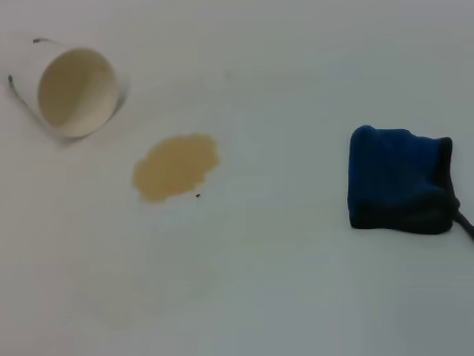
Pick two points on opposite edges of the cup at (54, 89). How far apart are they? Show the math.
Real size ≈ 8.1 cm
Opposite edges: (47, 126), (65, 44)
Size in pixels = √((65 − 47)² + (126 − 44)²) = 84 px
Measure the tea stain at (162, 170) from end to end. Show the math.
Real size ≈ 8.5 cm
Opposite edges: (133, 180), (215, 152)
Size in pixels = √((215 − 133)² + (180 − 152)²) = 87 px
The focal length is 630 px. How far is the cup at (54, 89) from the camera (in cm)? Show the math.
Distance = focal length × real size / size in pixels = 630 × 8.1 / 84 = 60.8 cm
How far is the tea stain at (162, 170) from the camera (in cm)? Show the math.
Distance = focal length × real size / size in pixels = 630 × 8.5 / 87 = 61.6 cm
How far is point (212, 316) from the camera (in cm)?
53.2
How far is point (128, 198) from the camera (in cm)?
60.7
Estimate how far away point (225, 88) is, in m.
0.682
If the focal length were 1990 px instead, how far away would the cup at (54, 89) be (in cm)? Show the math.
Distance = focal length × real size / size in pixels = 1990 × 8.1 / 84 = 191.9 cm
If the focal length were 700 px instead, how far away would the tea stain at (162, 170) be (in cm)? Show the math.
Distance = focal length × real size / size in pixels = 700 × 8.5 / 87 = 68.4 cm
